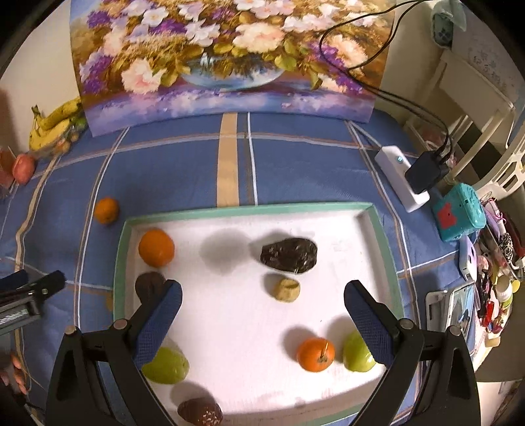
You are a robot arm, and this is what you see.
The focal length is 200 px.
gripper aperture needed for the small tan fruit at (286,288)? Tell me briefly. It's about 0.024 m across.
Tell me the distance between the dark fruit at (289,255) and the flower painting at (226,56). Tell me briefly. Close to 0.305 m.
Which is the closer of the two, the dark fruit at (289,255) or the flower painting? Tell me briefly. The dark fruit is closer to the camera.
